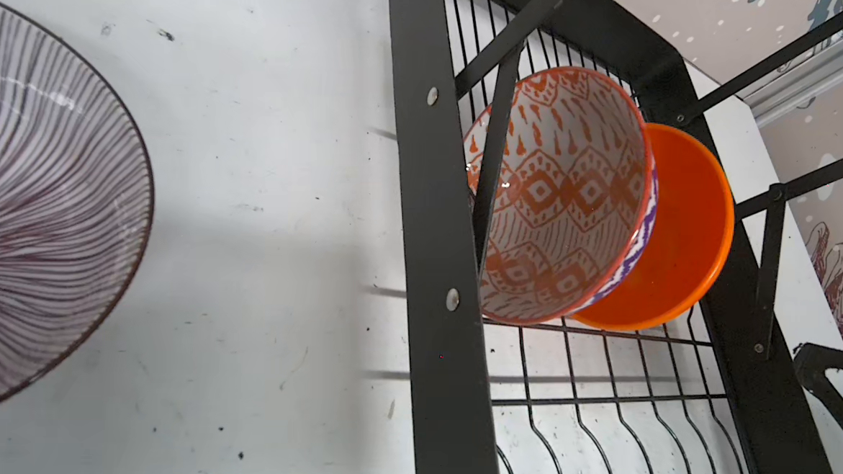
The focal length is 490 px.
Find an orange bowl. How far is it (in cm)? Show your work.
Position in the image: (677, 269)
Endpoints: (634, 329), (703, 146)
Span in the image = sqrt((703 - 634)**2 + (329 - 146)**2) = 196 px
Real span ~ 9.7 cm
Distance = focal length * real span / span in the image = 490 * 9.7 / 196 = 24.2 cm
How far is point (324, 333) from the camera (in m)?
0.22
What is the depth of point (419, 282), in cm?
21.3
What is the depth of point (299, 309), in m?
0.21
